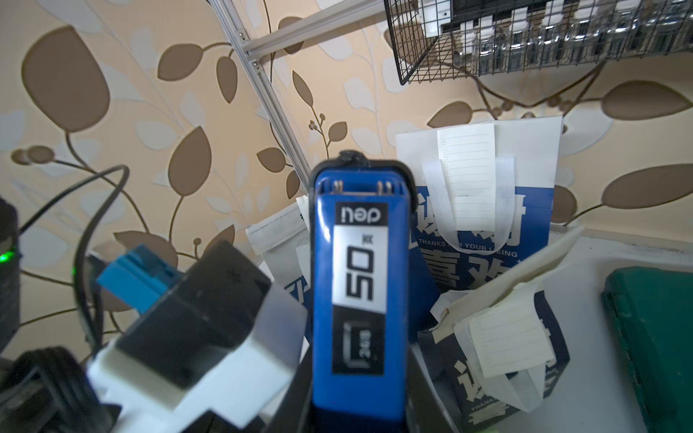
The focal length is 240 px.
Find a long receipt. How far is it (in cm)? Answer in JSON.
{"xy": [465, 141], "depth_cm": 32.1}
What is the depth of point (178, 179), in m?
0.560
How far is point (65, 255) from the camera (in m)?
0.440
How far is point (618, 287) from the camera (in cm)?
32.1
